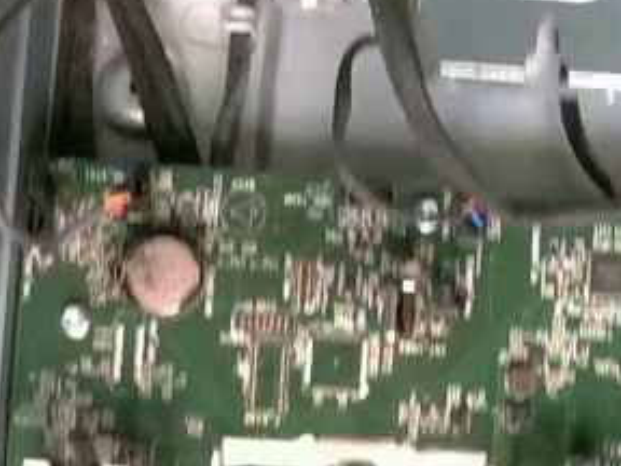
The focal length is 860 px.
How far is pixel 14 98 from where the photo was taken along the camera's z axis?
0.229 m

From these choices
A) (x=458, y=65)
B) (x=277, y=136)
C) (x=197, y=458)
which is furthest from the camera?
(x=277, y=136)

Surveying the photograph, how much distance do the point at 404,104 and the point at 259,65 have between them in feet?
0.300

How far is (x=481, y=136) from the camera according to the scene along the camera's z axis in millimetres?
253

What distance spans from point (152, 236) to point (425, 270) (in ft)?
0.246

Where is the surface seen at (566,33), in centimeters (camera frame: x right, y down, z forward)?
(4.6, -3.6, 15.7)

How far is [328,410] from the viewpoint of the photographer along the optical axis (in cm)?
23.2

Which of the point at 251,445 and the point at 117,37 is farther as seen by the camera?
the point at 117,37

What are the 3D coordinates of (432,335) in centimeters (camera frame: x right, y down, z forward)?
(3.3, 2.8, 23.4)

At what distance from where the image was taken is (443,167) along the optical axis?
0.613 ft

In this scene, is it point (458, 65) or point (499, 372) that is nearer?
point (458, 65)

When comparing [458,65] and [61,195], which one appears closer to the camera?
[458,65]

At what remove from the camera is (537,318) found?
0.235 m

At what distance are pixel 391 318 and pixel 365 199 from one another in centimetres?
3.3

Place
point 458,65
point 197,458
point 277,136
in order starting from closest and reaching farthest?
point 458,65, point 197,458, point 277,136

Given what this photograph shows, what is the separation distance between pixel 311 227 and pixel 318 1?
6.9 centimetres

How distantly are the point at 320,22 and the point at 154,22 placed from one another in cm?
5.0

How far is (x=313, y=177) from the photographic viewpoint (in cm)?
23.7

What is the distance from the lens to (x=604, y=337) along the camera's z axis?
23.5 centimetres

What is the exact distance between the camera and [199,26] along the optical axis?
0.846ft

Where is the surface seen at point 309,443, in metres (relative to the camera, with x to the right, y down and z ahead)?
(0.000, 0.058, 0.231)

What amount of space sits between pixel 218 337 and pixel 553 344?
9.2 cm

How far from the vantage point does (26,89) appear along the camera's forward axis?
23.5 cm
